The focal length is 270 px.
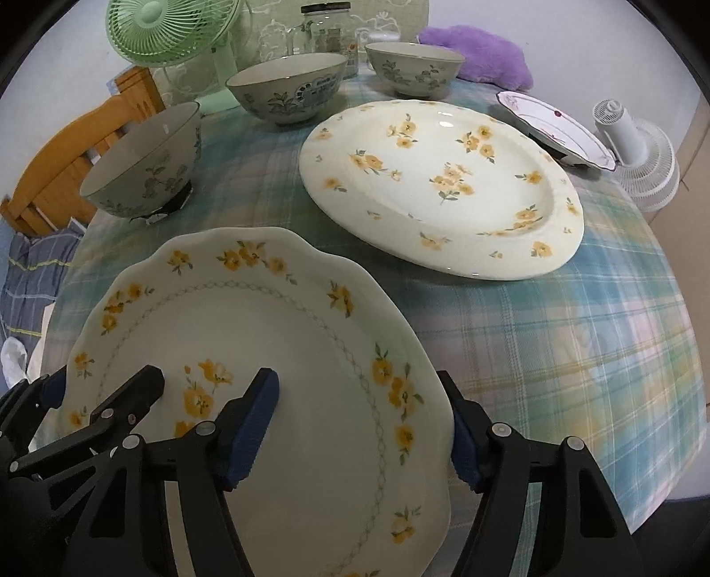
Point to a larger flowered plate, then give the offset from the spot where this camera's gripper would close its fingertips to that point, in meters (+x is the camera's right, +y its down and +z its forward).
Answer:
(443, 187), offset (0.065, -0.122, 0.049)

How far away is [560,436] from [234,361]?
0.586ft

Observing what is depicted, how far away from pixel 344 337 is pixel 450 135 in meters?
0.208

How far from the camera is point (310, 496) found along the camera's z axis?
94 millimetres

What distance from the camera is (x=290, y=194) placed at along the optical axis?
0.186 meters

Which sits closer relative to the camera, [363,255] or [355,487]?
[355,487]

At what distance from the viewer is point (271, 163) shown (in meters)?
0.208

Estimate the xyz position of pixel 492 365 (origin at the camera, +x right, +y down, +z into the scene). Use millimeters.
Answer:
(72, 32, 126)

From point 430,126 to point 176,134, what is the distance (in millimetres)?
207

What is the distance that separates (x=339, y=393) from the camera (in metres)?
0.109

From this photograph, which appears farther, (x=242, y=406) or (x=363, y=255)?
(x=363, y=255)

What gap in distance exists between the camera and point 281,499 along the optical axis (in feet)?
0.311

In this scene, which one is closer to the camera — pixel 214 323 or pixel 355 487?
pixel 355 487

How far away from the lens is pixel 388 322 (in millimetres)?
99

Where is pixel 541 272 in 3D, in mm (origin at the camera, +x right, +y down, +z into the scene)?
(94, -16, 113)

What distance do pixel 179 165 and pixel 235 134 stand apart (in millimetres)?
130

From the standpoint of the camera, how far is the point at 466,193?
17.5 cm

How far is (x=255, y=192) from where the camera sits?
190mm

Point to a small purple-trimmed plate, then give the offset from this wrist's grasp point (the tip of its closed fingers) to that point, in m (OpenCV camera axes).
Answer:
[554,129], offset (0.281, -0.282, 0.115)
